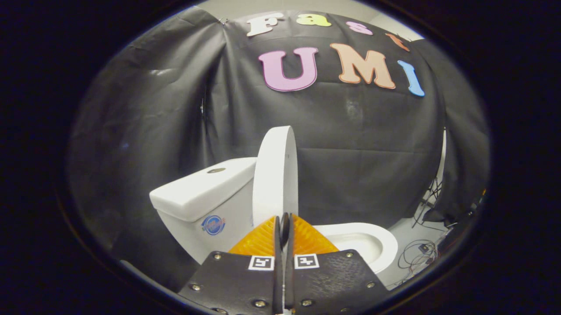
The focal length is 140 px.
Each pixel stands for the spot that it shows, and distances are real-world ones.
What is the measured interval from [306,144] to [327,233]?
46.6cm

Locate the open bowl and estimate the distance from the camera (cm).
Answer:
(372, 241), 36.1 cm

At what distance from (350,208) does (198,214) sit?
0.777 metres

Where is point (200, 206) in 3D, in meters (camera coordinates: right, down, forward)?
(-0.120, 0.071, 0.173)

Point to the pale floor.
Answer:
[405,231]

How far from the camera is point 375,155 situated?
2.073 ft

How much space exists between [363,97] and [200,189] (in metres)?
0.772

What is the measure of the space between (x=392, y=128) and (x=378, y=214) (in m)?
0.579

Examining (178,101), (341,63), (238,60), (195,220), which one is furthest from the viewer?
(238,60)

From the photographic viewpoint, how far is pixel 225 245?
20.8 centimetres

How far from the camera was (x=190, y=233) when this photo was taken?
160 millimetres

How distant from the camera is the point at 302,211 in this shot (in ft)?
2.579

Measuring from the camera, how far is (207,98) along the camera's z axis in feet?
1.861

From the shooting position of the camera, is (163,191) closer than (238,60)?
Yes

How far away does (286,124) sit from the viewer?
679mm

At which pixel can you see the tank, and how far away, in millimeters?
[205,197], 187 millimeters

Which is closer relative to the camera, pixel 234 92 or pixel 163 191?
pixel 163 191

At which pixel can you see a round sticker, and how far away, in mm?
(213,225), 190 mm

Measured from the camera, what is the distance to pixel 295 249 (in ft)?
0.271

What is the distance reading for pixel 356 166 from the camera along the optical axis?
2.187ft

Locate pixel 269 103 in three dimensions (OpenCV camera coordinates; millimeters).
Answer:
(-74, -344, 667)

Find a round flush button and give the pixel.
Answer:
(216, 170)
